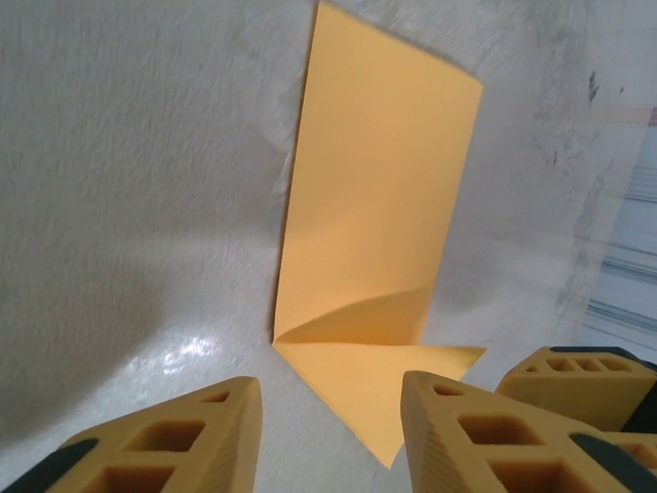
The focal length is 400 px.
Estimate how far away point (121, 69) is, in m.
0.077
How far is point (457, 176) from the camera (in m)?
0.187
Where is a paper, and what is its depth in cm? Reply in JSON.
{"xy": [388, 113], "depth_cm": 13.9}
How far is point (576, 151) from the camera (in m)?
0.322
